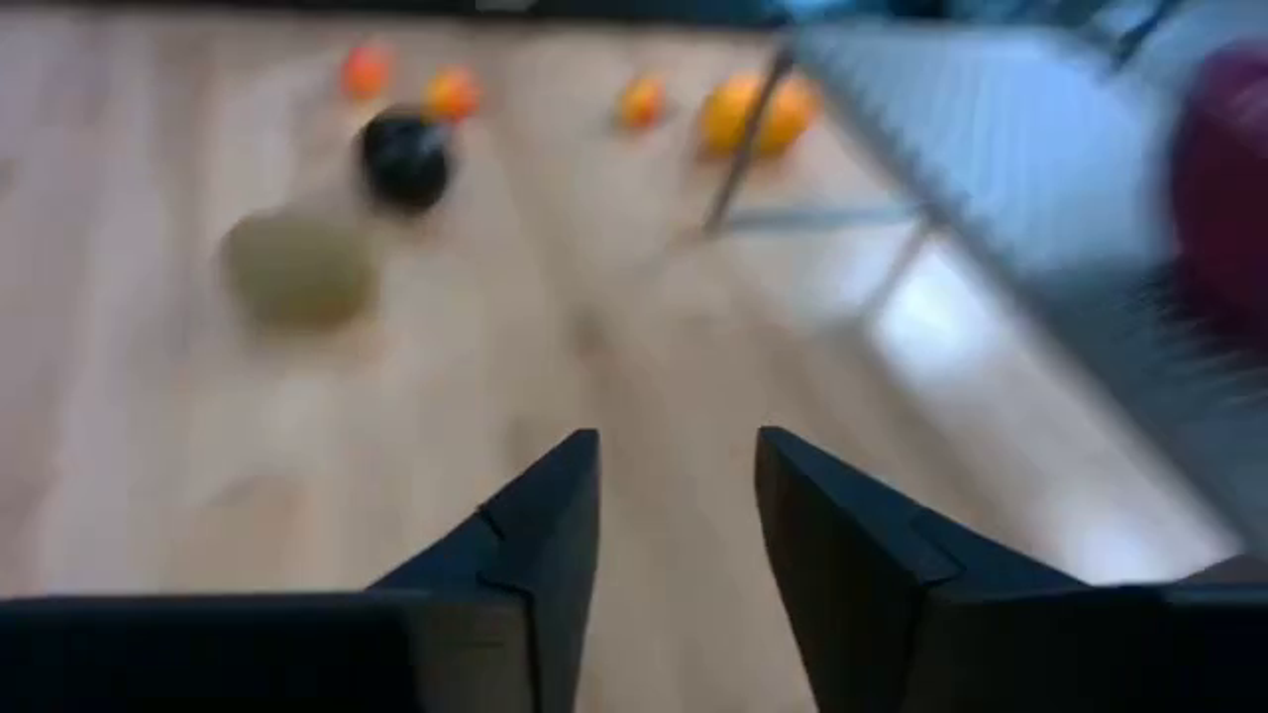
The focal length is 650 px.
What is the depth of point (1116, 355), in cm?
22.3
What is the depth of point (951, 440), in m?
0.36
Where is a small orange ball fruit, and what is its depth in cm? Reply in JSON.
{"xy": [450, 96], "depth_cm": 45.0}
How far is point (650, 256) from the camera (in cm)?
41.6
